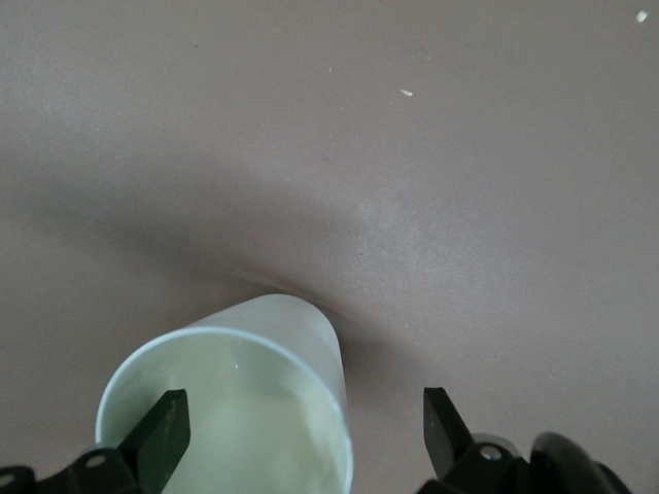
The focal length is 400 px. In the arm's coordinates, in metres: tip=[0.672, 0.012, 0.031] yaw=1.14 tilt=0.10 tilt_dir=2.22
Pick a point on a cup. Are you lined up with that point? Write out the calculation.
Cup: pixel (257, 365)
Going straight down, the gripper lands at: (306, 370)
Gap right in the image ≈ -0.024 m
Gap up in the image ≈ 0.002 m
Image right, in the arm's axes = (cos(yaw), sin(yaw)) = (cos(1.14), sin(1.14)) = (0.418, 0.909)
Image up, in the arm's axes = (-sin(yaw), cos(yaw)) = (-0.909, 0.418)
Move = gap right × image right + gap up × image up = -0.024 × (0.418, 0.909) + 0.002 × (-0.909, 0.418) = (-0.012, -0.021) m
Target = tip + move = (0.672, 0.012) + (-0.012, -0.021) = (0.660, -0.009) m
Length of the move = √((-0.012)² + (-0.021)²) = 0.024 m
Lined up (within 0.02 m)? 0.024 ≥ 0.02, so no
